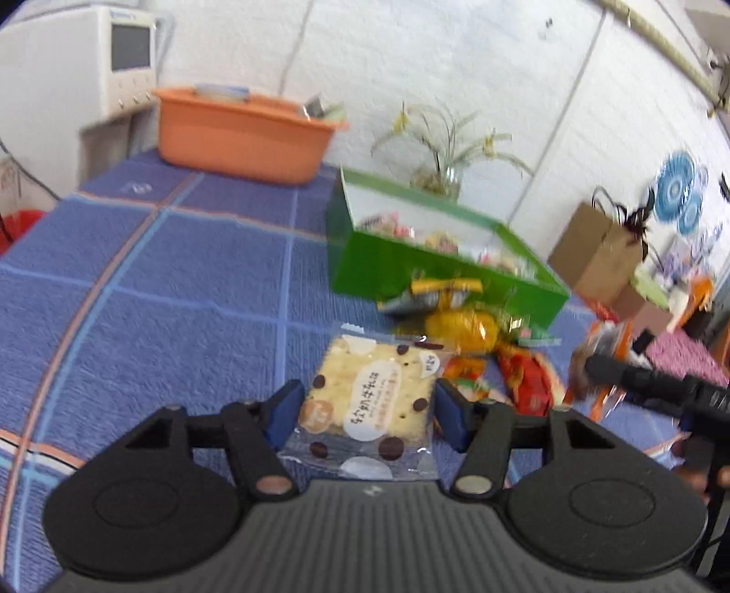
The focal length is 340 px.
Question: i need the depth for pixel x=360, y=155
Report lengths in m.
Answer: 0.707

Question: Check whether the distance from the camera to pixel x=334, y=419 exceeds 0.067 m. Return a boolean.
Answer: True

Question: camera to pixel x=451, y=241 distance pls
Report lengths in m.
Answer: 0.446

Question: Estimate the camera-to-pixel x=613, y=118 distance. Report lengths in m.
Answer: 0.696

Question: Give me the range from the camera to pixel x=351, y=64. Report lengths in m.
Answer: 0.578

